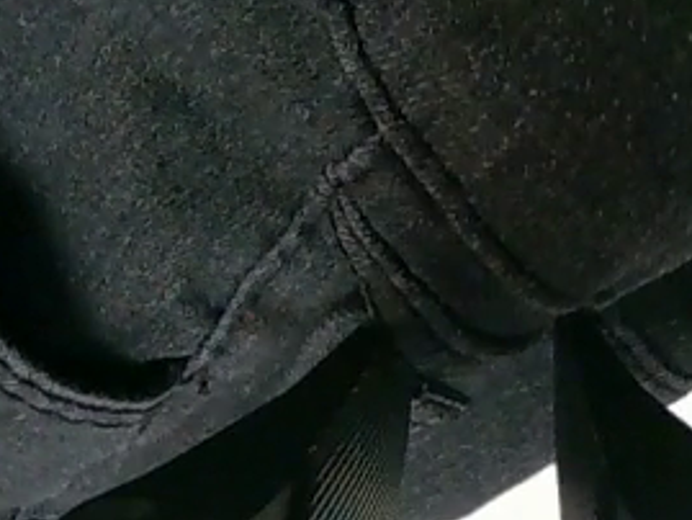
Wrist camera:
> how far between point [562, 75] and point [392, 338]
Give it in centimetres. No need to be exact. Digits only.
4
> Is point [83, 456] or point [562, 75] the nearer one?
point [562, 75]
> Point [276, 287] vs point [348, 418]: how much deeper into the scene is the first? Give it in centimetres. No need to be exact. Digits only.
6
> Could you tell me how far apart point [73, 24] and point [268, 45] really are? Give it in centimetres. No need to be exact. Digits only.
3
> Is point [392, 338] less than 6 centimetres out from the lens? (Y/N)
N
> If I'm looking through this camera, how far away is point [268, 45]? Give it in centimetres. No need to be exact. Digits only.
14
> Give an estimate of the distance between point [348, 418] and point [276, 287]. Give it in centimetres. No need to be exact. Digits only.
7
